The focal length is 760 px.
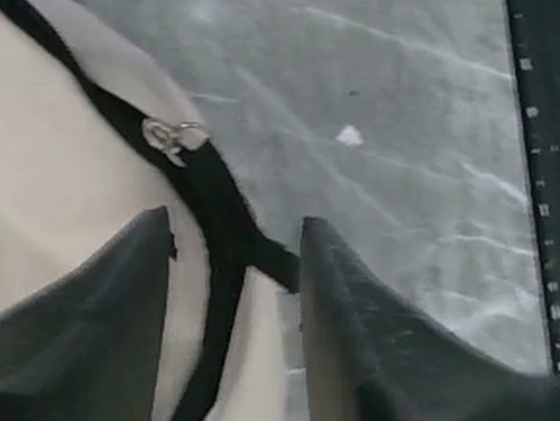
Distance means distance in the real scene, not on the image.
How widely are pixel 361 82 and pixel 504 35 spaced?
0.219 ft

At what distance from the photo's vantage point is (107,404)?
0.077 meters

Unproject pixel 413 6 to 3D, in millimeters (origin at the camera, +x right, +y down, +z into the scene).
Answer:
(58, -88, 323)

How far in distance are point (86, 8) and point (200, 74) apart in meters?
0.056

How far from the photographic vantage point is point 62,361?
79 millimetres

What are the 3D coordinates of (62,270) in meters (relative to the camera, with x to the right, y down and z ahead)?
(-0.065, 0.018, 0.230)

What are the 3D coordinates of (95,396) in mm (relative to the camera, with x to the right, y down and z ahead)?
(-17, 17, 72)

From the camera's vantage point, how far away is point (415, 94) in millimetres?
319

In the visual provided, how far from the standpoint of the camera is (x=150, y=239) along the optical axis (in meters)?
0.128

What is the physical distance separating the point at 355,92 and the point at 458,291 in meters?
0.092

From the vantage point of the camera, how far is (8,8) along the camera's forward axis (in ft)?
0.711

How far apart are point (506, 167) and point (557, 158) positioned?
2.2 cm

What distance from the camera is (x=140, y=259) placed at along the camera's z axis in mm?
117

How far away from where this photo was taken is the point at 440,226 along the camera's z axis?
0.315 metres

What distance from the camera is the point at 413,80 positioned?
1.049ft

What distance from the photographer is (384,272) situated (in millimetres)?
311
